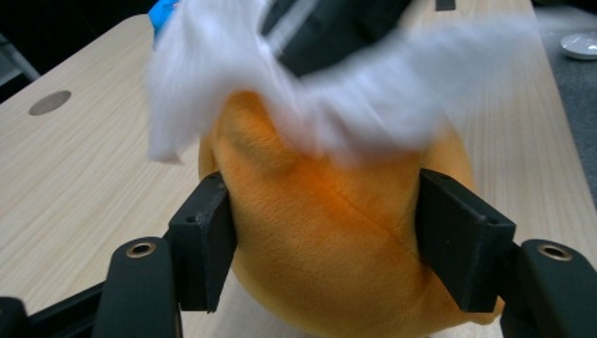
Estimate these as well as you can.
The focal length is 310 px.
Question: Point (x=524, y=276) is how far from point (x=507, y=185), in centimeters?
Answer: 14.9 cm.

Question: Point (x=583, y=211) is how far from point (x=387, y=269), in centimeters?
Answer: 15.8 cm.

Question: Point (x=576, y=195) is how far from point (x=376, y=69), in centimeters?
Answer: 17.9 cm.

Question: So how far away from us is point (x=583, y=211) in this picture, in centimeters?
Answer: 16.5 cm.

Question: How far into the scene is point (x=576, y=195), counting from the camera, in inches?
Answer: 6.8 in.

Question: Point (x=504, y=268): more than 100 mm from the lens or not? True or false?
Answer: False.

